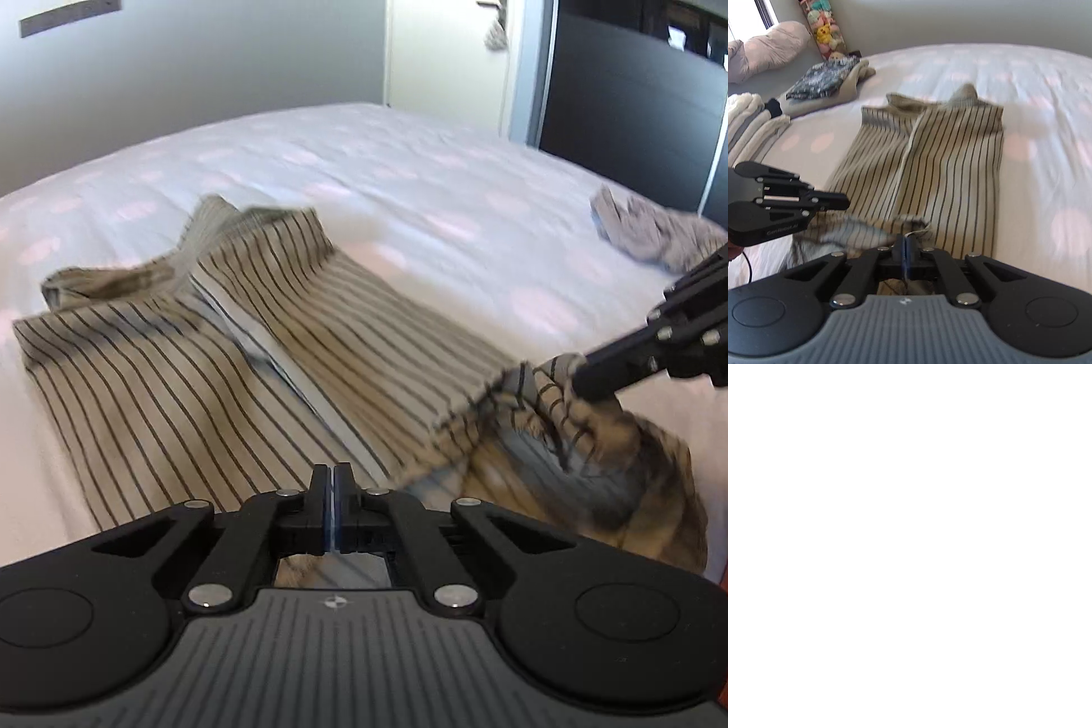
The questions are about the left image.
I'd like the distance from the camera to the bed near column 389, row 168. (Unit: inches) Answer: 25.7
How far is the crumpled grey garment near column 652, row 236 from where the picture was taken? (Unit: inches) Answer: 19.4
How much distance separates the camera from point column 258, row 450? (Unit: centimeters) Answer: 22.7
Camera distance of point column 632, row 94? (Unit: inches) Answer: 49.7
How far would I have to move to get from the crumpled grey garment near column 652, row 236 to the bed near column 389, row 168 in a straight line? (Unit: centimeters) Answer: 43.9
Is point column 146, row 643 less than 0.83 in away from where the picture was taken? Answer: nope
